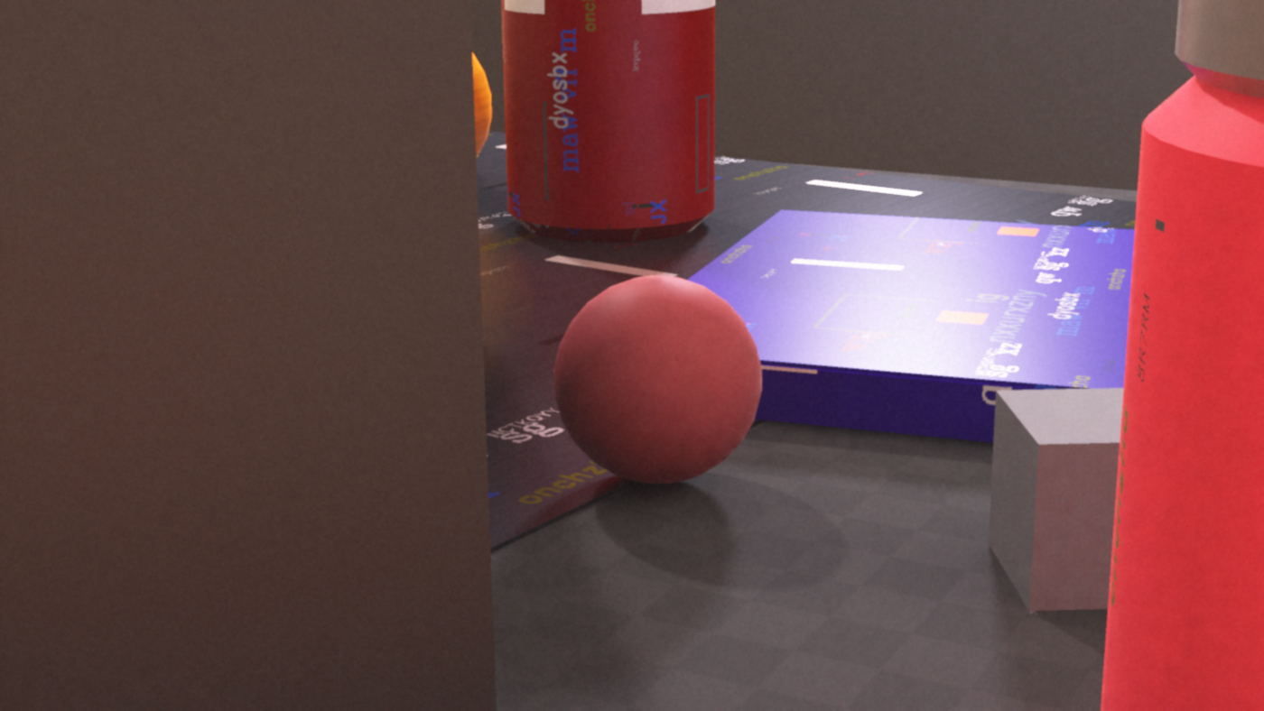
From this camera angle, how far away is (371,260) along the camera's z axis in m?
0.178

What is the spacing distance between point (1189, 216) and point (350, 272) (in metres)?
0.083

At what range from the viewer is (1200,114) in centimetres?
16.2

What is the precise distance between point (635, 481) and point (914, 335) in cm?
9.1

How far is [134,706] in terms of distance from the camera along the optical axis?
0.186 meters

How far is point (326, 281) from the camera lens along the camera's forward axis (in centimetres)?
17.8

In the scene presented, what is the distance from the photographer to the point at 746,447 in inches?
15.07

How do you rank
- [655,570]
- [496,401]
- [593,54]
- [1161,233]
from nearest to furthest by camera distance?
[1161,233], [655,570], [496,401], [593,54]

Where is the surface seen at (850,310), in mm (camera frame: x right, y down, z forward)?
(55, -11, 437)

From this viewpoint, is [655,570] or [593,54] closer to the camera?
[655,570]

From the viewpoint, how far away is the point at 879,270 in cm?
47.9

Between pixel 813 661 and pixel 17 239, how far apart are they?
0.155 meters

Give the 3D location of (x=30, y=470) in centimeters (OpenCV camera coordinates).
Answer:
(-6.2, 1.2, 17.7)

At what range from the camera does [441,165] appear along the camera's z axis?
177 millimetres

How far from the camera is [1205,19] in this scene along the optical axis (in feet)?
0.523
